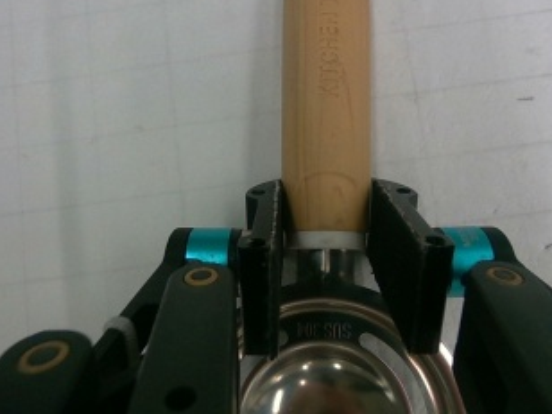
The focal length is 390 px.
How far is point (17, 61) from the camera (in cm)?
11.8
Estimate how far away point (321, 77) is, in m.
0.085
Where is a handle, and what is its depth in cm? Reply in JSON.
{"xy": [325, 70], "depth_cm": 8.5}
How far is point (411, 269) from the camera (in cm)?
6.9
